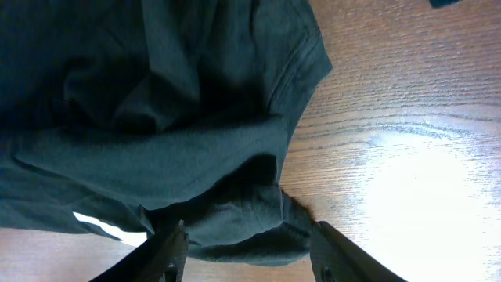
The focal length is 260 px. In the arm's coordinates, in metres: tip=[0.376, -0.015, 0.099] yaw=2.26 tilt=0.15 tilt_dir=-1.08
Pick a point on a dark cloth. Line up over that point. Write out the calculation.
Dark cloth: at (157, 88)
Spot straight below the gripper: (266, 148)
Gap right in the picture ≈ -0.066 m
Gap up in the picture ≈ 0.038 m
Picture right, in the arm's axes = (cos(yaw), sin(yaw)) = (cos(2.26), sin(2.26)) = (-0.636, 0.772)
Picture up, in the arm's axes = (-sin(yaw), cos(yaw)) = (-0.772, -0.636)
Move = gap right × picture right + gap up × picture up = -0.066 × (-0.636, 0.772) + 0.038 × (-0.772, -0.636) = (0.013, -0.075) m
New position = tip + move = (0.376, -0.015) + (0.013, -0.075) = (0.389, -0.090) m
Length of the move = √(0.013² + (-0.075)²) = 0.076 m
Lined up already (within 0.02 m)? 0.076 ≥ 0.02, so no
